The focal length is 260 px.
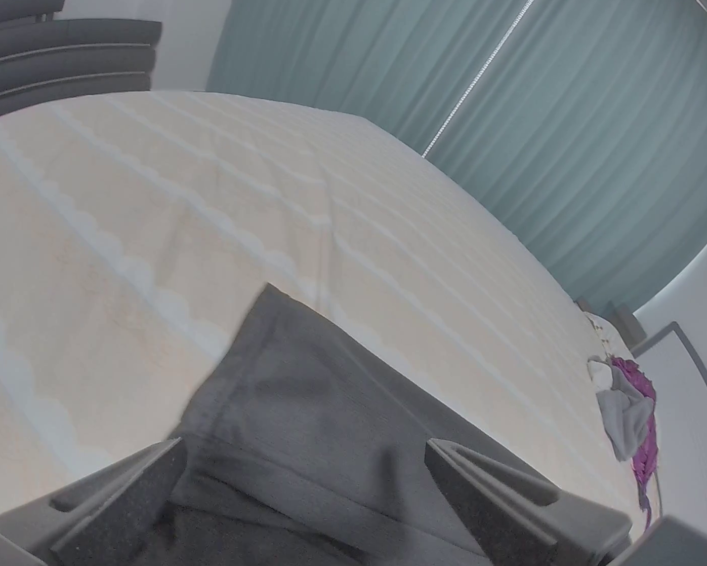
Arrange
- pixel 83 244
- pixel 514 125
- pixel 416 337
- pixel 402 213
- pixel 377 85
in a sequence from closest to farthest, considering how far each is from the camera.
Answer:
pixel 83 244 < pixel 416 337 < pixel 402 213 < pixel 514 125 < pixel 377 85

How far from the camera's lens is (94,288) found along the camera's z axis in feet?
0.295

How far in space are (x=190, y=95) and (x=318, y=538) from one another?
0.596 m

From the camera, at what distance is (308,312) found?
0.498ft

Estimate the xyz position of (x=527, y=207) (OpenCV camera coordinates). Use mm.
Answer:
(987, -441, 1368)

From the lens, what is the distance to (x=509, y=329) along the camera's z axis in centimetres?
33.7

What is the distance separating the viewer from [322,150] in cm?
42.1

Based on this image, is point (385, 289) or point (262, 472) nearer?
point (262, 472)

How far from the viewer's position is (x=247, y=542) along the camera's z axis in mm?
56

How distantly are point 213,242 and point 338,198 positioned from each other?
17.9cm

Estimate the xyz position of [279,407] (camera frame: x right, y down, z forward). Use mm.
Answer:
(-32, 54, 104)

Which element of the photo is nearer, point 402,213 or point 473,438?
point 473,438

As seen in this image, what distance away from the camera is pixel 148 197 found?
15.0 centimetres

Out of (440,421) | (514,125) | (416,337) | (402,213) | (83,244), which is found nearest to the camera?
(83,244)

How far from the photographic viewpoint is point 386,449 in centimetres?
11.5

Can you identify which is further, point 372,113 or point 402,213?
point 372,113

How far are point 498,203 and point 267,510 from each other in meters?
1.680

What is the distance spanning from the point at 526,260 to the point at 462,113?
93.4 cm

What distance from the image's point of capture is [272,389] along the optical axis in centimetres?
10.7

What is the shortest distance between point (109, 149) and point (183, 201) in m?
0.113

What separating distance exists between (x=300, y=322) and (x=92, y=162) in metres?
0.219

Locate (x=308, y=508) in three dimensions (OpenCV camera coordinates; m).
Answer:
(-0.014, 0.085, 0.076)

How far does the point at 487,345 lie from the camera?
0.874 feet
